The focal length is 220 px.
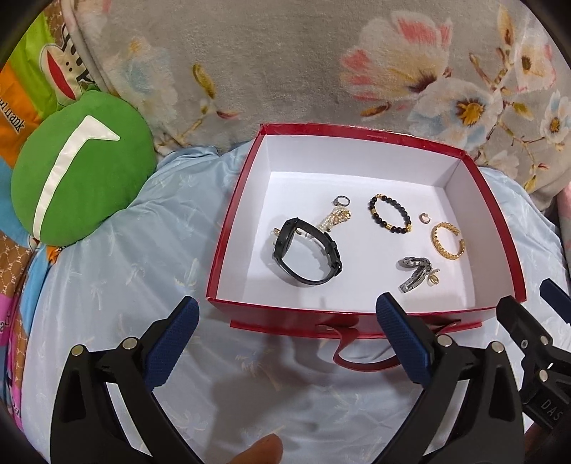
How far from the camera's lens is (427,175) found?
0.302 metres

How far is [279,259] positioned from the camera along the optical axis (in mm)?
237

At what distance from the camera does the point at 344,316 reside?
14.0 centimetres

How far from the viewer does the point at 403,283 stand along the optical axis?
232 mm

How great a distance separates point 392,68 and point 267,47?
0.188 m

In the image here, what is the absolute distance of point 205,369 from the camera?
184mm

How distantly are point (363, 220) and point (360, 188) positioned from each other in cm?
6.2

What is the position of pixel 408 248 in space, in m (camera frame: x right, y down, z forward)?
(0.163, 0.021, 0.258)

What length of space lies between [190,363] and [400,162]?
38.7 cm

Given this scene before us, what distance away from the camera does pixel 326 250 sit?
0.247 m

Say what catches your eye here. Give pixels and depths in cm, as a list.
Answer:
- red strap (370, 367): 14.9 cm

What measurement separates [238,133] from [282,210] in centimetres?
19.5

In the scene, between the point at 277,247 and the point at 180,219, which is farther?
the point at 180,219

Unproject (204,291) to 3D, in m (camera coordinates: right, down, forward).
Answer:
(-0.097, 0.071, 0.244)

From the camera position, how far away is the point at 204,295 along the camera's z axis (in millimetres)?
241

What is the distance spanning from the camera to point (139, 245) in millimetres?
282

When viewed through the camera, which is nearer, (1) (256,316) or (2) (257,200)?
(1) (256,316)

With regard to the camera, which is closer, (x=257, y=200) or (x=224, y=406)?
(x=224, y=406)
